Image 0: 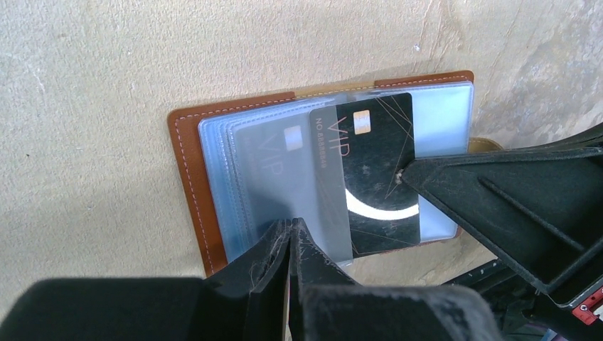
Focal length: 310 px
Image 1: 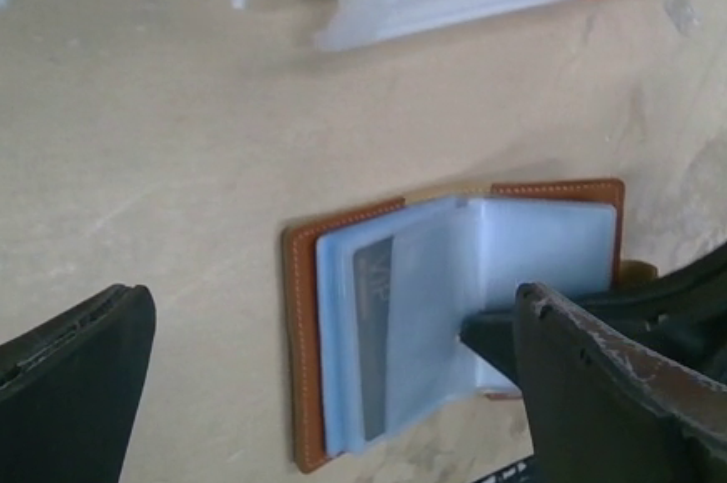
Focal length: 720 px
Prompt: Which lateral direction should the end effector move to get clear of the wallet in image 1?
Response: Left.

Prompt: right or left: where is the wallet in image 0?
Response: Left.

